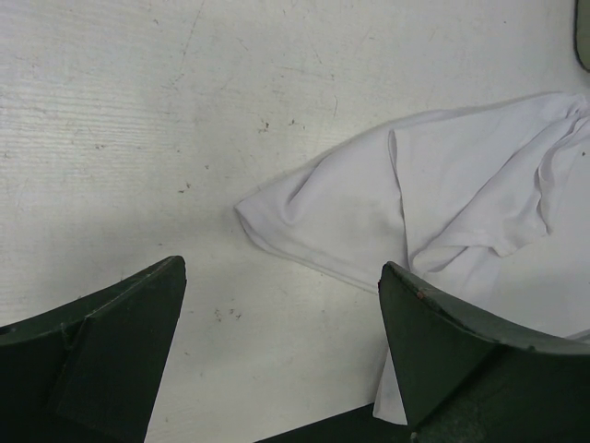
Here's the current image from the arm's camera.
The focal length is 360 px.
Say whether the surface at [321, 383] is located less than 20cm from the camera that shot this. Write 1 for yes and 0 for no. 0
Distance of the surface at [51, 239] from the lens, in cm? 22.5
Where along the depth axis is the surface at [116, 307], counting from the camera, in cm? 9.4
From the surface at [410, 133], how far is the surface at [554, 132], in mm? 278
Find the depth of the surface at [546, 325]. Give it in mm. 526
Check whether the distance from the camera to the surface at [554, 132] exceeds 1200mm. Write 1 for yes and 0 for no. 0
